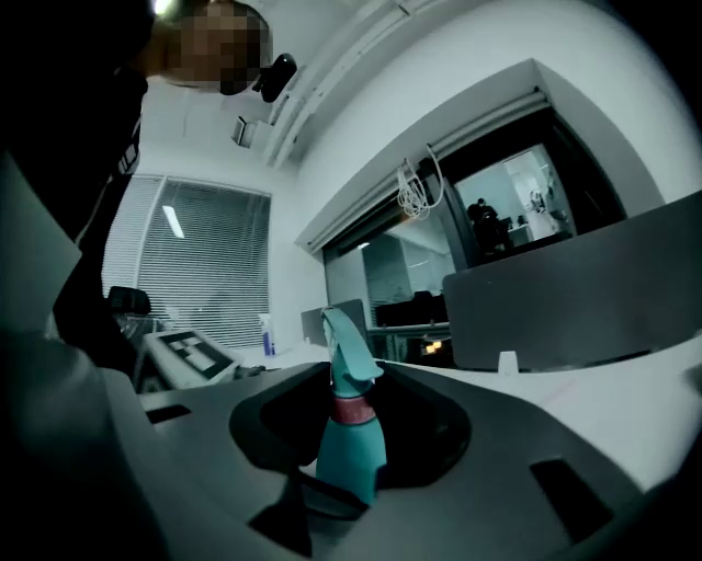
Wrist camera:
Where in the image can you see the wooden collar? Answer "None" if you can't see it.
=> None
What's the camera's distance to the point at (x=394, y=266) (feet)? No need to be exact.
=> 5 ft.
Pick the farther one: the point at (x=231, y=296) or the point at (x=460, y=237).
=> The point at (x=231, y=296).
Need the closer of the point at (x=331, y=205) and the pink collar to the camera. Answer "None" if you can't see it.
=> The pink collar.
